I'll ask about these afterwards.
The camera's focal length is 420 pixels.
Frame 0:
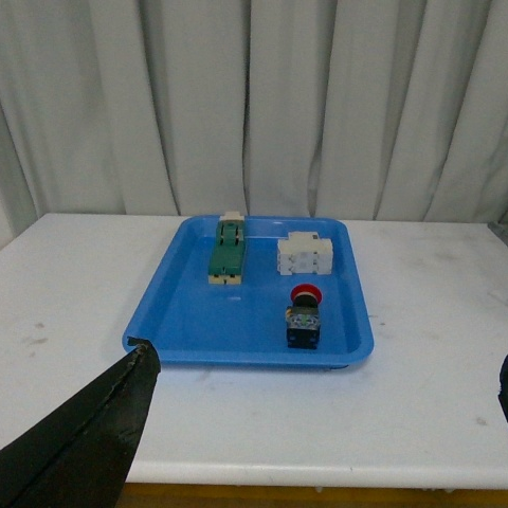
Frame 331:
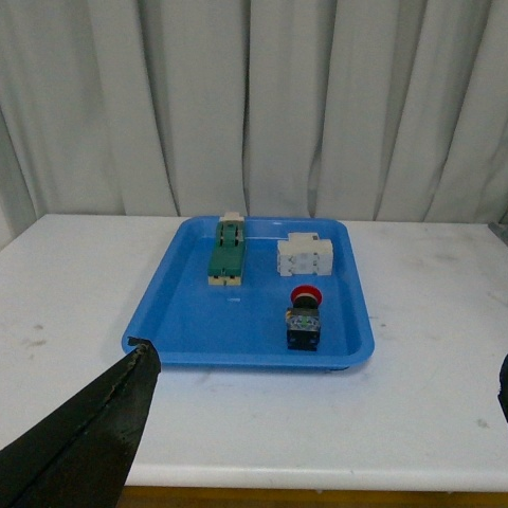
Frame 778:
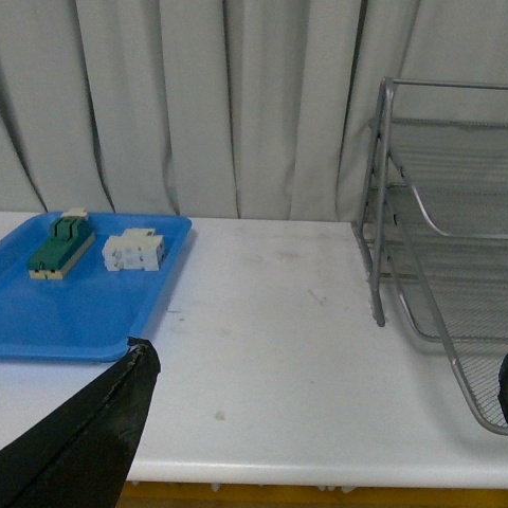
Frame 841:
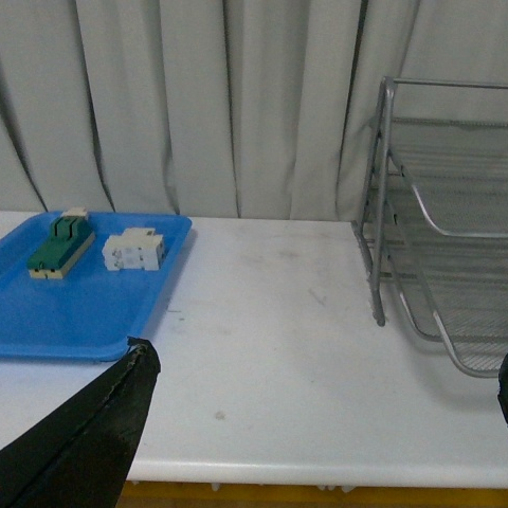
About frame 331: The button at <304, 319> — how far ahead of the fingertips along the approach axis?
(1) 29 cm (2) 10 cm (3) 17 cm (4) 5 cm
(1)

